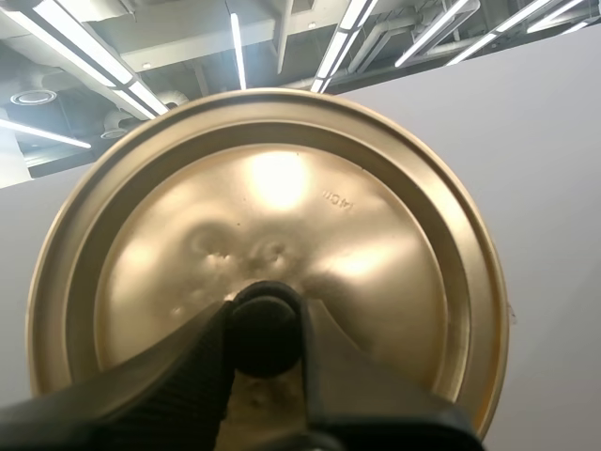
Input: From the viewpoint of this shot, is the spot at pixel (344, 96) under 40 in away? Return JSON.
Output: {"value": true}
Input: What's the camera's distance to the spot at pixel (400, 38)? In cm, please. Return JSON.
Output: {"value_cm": 385.1}
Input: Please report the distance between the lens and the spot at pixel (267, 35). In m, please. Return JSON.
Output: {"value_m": 3.237}
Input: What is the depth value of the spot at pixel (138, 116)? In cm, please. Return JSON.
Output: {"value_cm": 328.9}
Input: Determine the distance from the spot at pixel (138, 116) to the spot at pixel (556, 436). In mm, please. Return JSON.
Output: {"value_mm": 3582}
